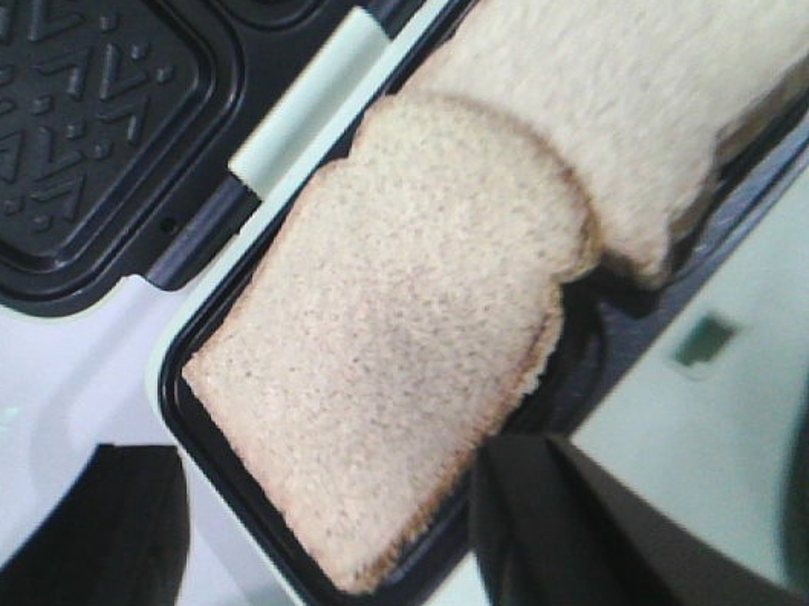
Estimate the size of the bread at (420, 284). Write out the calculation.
Real size ≈ 13.8 cm
Opposite edges: (263, 488), (535, 137)
Apparent size = sqrt((535 - 263)^2 + (488 - 137)^2) = 444 px
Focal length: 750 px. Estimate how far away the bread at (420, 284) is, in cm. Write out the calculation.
Distance from the camera = focal length * real size / apparent size = 750 * 13.8 / 444 = 23.3 cm
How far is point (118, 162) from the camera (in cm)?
26.8
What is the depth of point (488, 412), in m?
0.206
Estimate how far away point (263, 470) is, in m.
0.244
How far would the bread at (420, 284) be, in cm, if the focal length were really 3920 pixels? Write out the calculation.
Distance from the camera = focal length * real size / apparent size = 3920 * 13.8 / 444 = 121.8 cm
